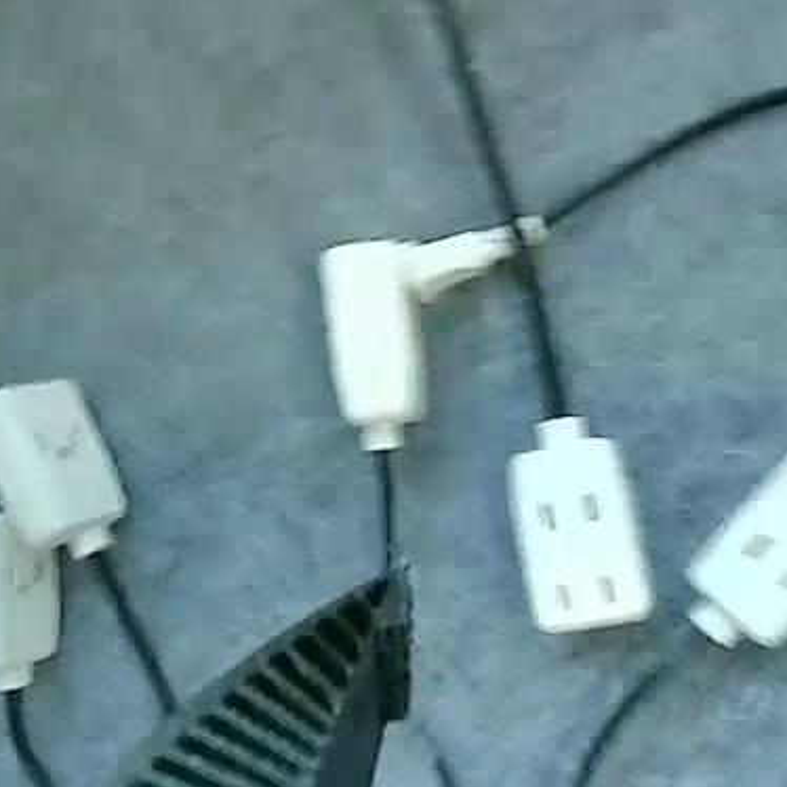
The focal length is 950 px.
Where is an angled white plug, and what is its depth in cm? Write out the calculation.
Position in the image: (573, 510)
Edge pixels: (556, 418), (597, 627)
Size in the image = sqrt((597 - 556)^2 + (627 - 418)^2) = 213 px
True size ≈ 5.8 cm
Depth = focal length * true size / size in the image = 950 * 5.8 / 213 = 25.9 cm
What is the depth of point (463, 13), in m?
0.296
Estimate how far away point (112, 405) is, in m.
0.321
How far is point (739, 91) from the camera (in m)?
0.271
